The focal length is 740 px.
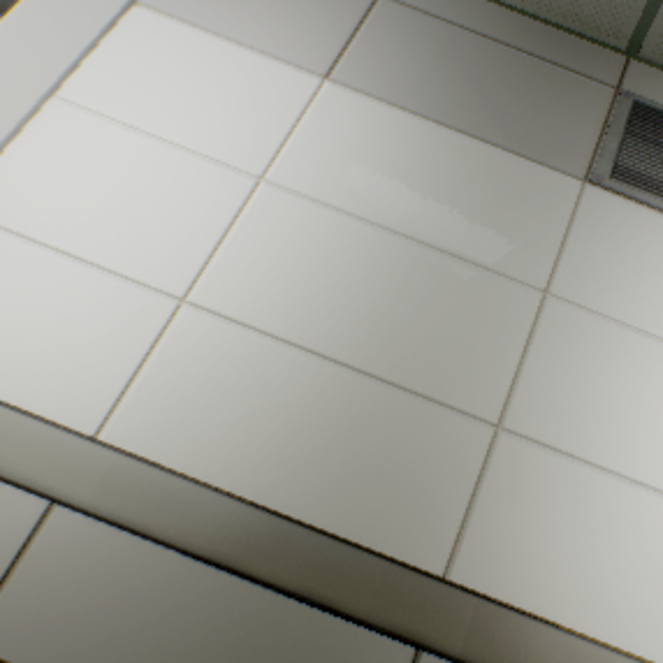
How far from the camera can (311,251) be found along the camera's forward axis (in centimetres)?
240

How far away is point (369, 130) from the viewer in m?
2.61

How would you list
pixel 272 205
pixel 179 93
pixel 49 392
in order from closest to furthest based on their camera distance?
pixel 49 392 → pixel 272 205 → pixel 179 93

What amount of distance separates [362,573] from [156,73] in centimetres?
182

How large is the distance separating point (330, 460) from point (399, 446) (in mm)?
198

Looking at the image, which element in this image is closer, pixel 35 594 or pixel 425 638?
pixel 425 638

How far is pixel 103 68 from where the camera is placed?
271 cm

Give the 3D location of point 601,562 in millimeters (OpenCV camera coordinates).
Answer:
(753, 644, 1961)

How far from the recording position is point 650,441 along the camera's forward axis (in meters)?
2.11

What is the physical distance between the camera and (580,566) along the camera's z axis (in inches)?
77.1

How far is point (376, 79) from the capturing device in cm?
272

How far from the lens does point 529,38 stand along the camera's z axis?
2839 mm

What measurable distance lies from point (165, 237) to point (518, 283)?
3.64 feet

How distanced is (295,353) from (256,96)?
3.26 ft

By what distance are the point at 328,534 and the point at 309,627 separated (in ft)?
0.75

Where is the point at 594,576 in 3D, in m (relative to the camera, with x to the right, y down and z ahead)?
(0.73, 0.68, 1.94)

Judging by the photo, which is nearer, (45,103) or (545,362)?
(545,362)

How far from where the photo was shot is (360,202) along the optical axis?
2.48 metres

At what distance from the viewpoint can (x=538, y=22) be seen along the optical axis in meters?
2.88

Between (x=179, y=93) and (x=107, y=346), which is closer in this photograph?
(x=107, y=346)

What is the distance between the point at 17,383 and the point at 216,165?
891 mm

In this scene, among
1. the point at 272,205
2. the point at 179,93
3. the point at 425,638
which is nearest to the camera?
the point at 425,638

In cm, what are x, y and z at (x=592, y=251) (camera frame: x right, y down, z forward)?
(89, -27, 241)
